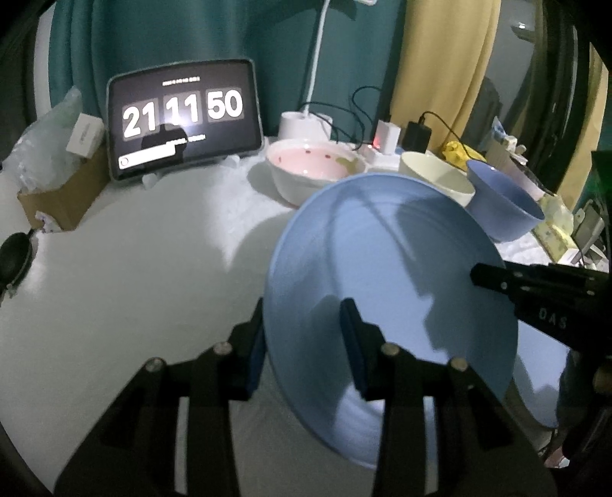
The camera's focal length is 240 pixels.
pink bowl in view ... yes
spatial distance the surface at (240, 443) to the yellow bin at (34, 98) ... not in the image
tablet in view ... yes
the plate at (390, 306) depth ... 14.0cm
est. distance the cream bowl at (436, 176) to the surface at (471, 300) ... 24.7cm
